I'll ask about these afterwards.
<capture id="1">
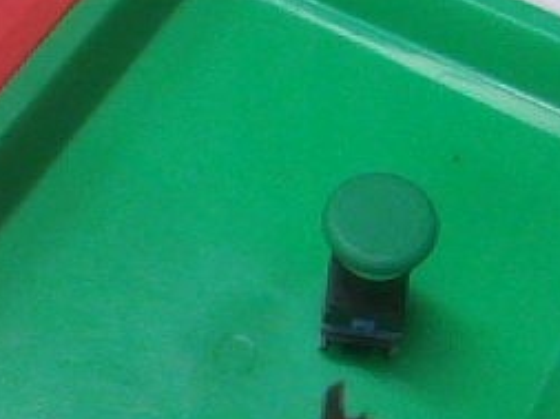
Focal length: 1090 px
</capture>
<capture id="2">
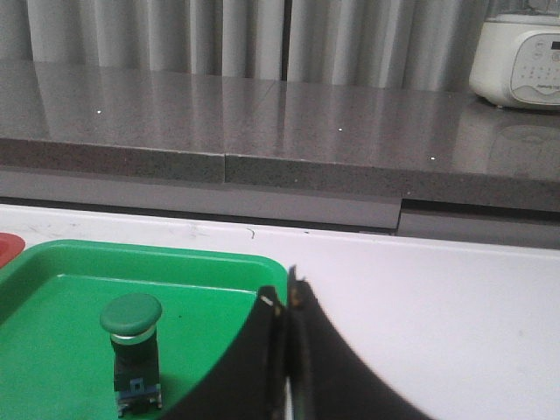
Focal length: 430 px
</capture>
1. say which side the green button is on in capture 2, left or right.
left
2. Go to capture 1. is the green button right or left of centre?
right
